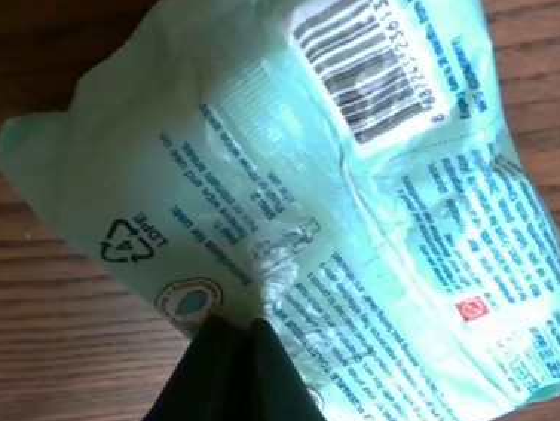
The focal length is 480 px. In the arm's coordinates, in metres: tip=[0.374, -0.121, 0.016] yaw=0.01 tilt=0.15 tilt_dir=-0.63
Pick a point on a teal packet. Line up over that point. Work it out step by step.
Teal packet: at (272, 167)
Spot straight below the gripper: (220, 261)
Error right in the picture ≈ 0.006 m
Error up in the picture ≈ 0.040 m
Picture right, in the arm's axes = (cos(yaw), sin(yaw)) = (cos(0.01), sin(0.01)) = (1.000, 0.010)
Picture up, in the arm's axes = (-sin(yaw), cos(yaw)) = (-0.010, 1.000)
Move = error right * picture right + error up * picture up = 0.006 * (1.000, 0.010) + 0.040 * (-0.010, 1.000) = (0.006, 0.040) m
New position = tip + move = (0.374, -0.121) + (0.006, 0.040) = (0.380, -0.081) m
Distance to move = sqrt(0.006^2 + 0.040^2) = 0.040 m
Already lined up (within 0.02 m)? 0.040 >= 0.02, so no
